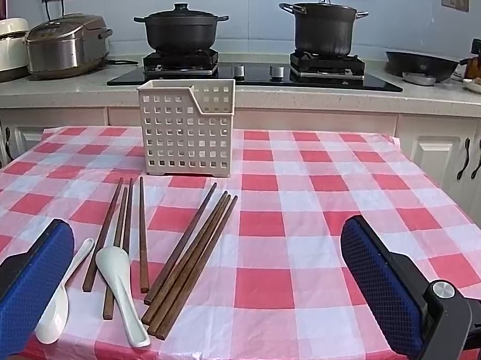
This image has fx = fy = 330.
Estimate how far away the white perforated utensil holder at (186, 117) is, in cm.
52.1
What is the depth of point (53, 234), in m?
0.10
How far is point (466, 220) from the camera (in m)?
0.35
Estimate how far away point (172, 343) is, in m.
0.23
